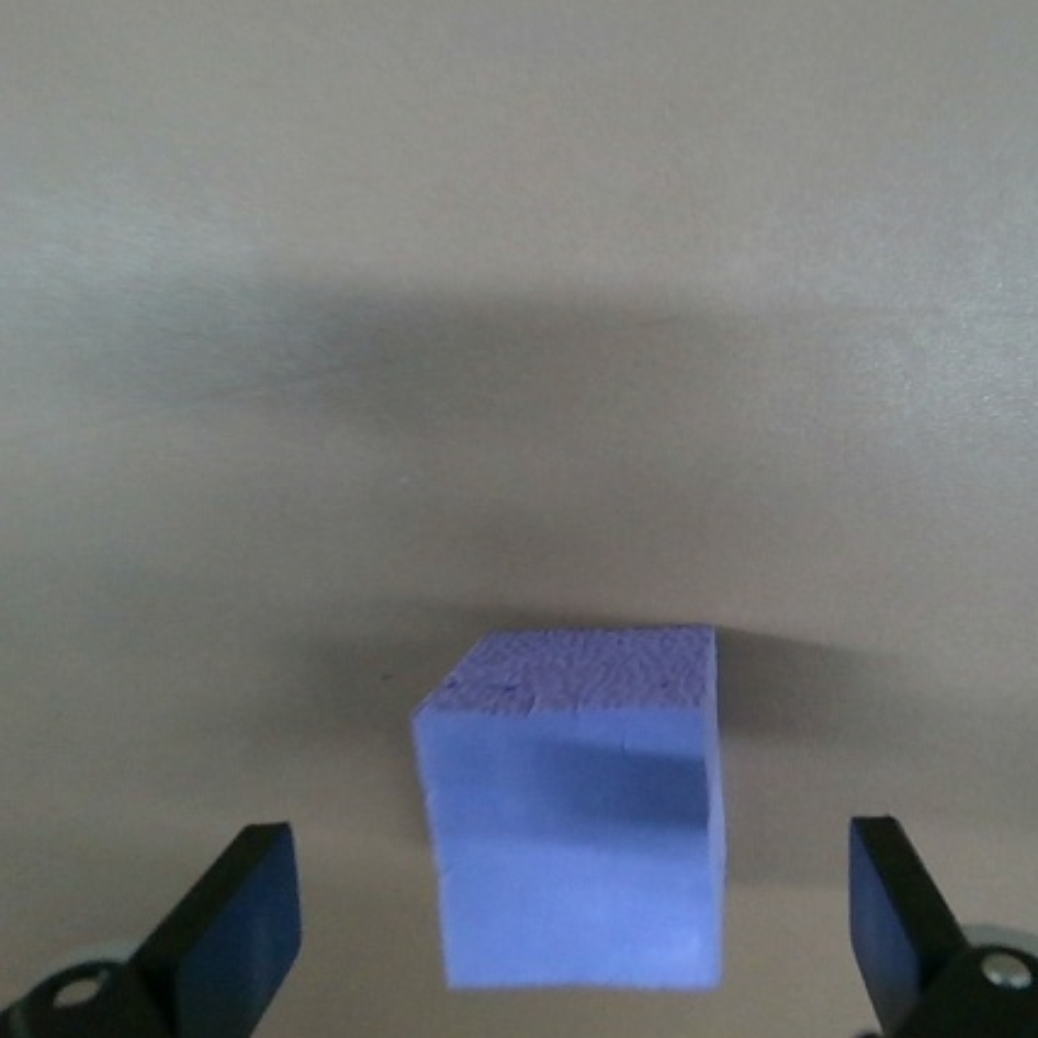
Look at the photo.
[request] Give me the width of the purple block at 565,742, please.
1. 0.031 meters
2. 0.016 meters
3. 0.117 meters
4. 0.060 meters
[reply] 4. 0.060 meters
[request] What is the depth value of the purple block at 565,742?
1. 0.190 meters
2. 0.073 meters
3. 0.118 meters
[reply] 1. 0.190 meters
